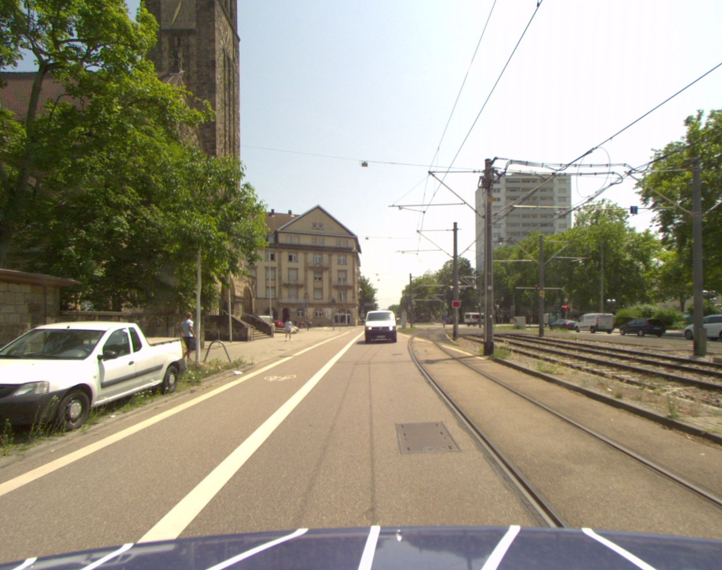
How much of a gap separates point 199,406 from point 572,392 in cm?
730

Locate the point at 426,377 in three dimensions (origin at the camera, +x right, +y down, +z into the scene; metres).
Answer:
(1.77, 2.49, 10.77)

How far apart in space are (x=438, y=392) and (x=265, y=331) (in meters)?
28.0

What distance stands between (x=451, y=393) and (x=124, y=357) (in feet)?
20.4

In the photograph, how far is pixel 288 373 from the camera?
1269 cm

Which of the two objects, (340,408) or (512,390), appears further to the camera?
(512,390)

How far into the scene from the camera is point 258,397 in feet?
29.1

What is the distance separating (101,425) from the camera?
264 inches

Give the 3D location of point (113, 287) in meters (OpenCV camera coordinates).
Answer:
(-9.19, 0.16, 15.79)

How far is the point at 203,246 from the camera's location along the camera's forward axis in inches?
422

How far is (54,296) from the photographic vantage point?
11.1 meters

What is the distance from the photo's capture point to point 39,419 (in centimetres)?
528

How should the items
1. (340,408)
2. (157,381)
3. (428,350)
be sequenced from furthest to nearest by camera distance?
(428,350) → (157,381) → (340,408)

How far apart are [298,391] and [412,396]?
2747mm

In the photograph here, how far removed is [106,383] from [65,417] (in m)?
0.92

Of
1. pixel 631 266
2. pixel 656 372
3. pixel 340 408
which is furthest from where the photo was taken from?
pixel 631 266

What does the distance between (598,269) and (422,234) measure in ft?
177

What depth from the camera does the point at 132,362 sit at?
24.5 ft

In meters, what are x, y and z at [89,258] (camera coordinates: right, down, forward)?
(-8.33, -0.74, 13.13)

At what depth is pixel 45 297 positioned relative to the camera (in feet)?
35.6

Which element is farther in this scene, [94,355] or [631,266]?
[631,266]

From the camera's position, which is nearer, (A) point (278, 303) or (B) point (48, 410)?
(B) point (48, 410)

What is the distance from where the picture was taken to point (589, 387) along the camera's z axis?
8.39 metres
